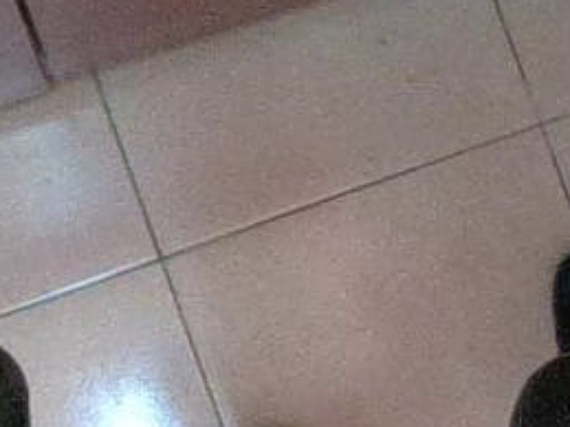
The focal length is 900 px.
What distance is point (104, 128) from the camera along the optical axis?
647 millimetres

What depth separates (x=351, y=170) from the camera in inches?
26.15

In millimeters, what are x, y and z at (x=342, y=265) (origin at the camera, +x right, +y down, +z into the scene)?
(40, 39, 654)

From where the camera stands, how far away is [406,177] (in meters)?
0.67

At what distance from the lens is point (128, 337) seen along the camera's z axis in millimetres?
628

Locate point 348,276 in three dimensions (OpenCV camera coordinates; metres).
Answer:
(0.045, 0.047, 0.654)

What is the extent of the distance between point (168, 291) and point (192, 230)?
0.05m

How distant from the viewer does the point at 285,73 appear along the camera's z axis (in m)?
0.67

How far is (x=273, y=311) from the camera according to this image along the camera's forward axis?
2.110 feet

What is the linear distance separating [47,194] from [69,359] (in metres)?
0.12

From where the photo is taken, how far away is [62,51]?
1.765 feet

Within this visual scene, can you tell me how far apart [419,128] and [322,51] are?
3.57 inches

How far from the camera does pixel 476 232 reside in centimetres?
67.0

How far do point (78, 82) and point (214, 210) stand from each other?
133mm

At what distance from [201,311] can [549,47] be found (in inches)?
12.83

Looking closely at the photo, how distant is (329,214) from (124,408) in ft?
0.67

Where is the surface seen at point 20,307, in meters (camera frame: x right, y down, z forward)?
(-0.191, 0.067, 0.622)

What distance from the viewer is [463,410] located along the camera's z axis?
64.8 centimetres
